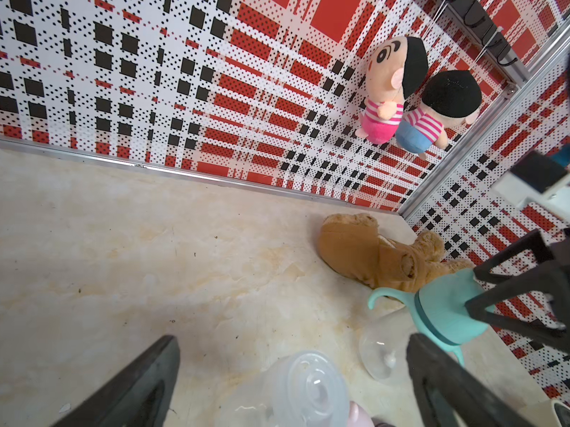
Question: camera to the spot at 377,170 longer than camera to the spot at 295,355? True or false?
Answer: true

Question: How far is the spot at 283,34 from me, looking through this camera? Use centimetres.
Answer: 40.7 cm

Question: how far away is the spot at 227,296 from the camera in this shot
Use centimetres.
Answer: 33.3 cm

